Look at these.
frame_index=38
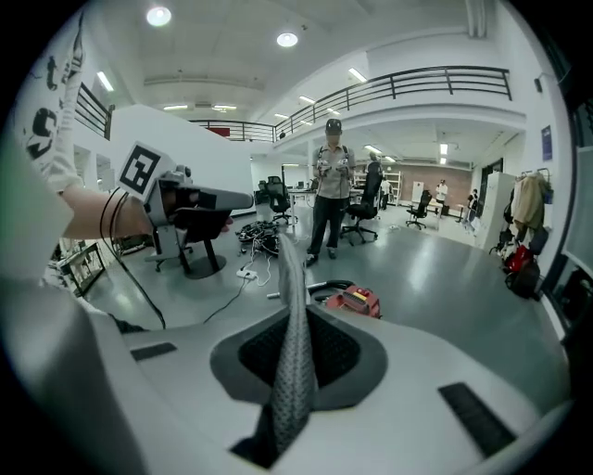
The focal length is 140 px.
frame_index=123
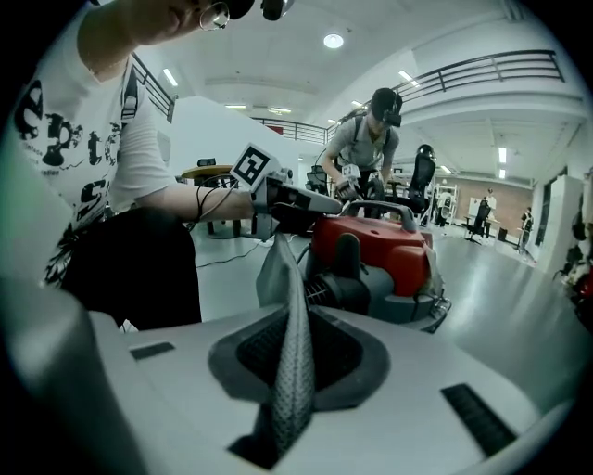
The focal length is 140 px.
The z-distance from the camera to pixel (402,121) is 2.37 meters.
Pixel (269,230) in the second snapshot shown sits 0.24 meters from the camera.
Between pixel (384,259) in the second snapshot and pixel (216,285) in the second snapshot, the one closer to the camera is pixel (384,259) in the second snapshot.
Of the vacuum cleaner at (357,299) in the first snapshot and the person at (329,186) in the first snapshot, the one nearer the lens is the vacuum cleaner.
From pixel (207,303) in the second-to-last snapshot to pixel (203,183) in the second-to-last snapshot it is 3.14 meters.
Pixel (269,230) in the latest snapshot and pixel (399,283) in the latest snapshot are 0.22 meters apart.
